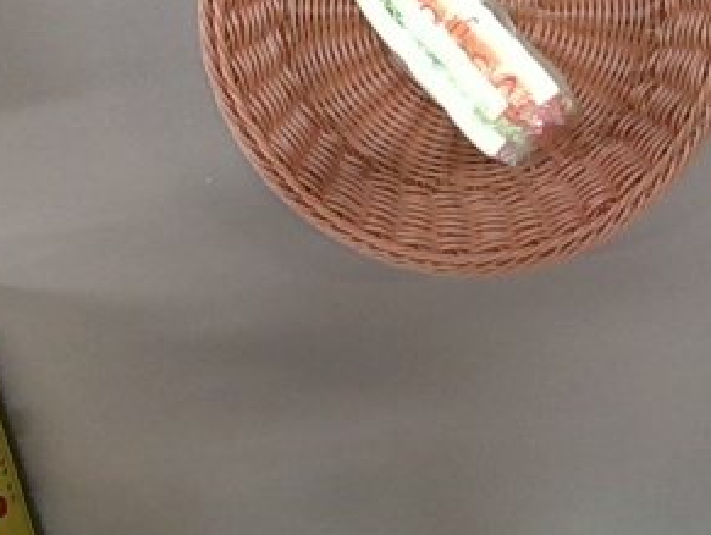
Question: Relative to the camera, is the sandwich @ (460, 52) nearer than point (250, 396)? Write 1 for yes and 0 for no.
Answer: 1

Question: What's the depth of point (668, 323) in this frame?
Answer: 0.607 metres

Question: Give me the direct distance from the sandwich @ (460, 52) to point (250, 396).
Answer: 0.297 metres

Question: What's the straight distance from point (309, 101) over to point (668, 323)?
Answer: 0.272 metres

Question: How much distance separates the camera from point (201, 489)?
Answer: 0.684 metres

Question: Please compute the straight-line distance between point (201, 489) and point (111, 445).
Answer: 0.070 metres

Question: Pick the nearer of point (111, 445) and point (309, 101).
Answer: Point (309, 101)

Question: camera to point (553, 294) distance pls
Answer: 0.608 metres

